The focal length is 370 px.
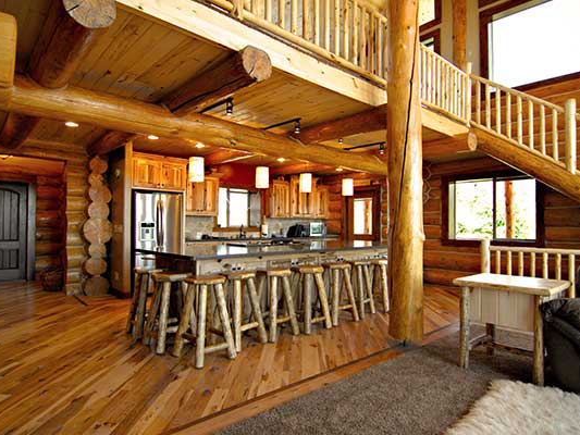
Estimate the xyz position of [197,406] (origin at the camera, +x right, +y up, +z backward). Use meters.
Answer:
(-0.59, -1.20, -2.33)

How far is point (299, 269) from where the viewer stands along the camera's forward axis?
3.99 meters

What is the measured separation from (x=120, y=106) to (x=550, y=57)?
21.9ft

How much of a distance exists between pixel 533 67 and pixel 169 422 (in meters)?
7.35

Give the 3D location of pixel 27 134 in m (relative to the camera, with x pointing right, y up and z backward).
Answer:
(-3.21, 1.02, -4.42)

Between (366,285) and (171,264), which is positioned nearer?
(171,264)

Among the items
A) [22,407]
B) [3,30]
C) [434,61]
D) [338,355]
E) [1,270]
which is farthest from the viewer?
[1,270]

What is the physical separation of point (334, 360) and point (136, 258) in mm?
3947

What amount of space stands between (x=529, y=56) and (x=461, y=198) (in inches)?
106

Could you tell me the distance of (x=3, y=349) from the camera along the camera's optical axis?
331 centimetres

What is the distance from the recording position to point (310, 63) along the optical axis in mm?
3365

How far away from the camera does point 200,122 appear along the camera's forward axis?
4010mm

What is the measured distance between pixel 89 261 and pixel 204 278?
149 inches

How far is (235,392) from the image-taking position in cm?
253

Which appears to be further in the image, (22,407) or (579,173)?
(579,173)

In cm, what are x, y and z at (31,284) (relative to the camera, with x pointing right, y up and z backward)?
(-499, -129, -695)

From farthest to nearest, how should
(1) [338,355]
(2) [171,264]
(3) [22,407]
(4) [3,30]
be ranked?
(2) [171,264]
(1) [338,355]
(3) [22,407]
(4) [3,30]

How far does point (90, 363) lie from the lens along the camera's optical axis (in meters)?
3.00

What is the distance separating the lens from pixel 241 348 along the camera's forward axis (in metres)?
3.38

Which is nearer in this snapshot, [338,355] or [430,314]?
[338,355]

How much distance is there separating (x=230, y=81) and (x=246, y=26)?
42 cm

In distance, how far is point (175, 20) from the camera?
2345 millimetres

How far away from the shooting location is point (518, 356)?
333 cm
